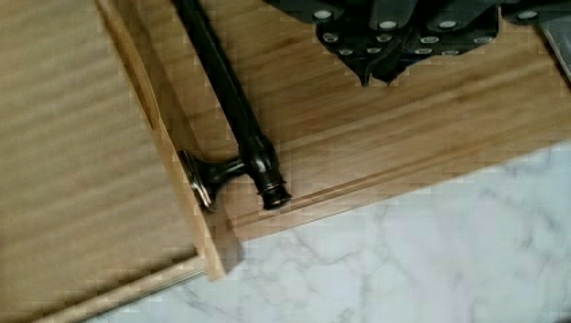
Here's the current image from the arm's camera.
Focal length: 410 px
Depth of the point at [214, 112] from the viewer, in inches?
About 15 inches.

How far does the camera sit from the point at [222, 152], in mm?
386 millimetres or so.

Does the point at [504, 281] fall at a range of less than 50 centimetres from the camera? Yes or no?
Yes

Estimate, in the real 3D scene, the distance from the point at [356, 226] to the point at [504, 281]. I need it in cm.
It's about 14 centimetres.

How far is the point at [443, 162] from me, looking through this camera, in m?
About 0.38 metres from the camera.

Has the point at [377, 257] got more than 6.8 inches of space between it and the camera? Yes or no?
Yes

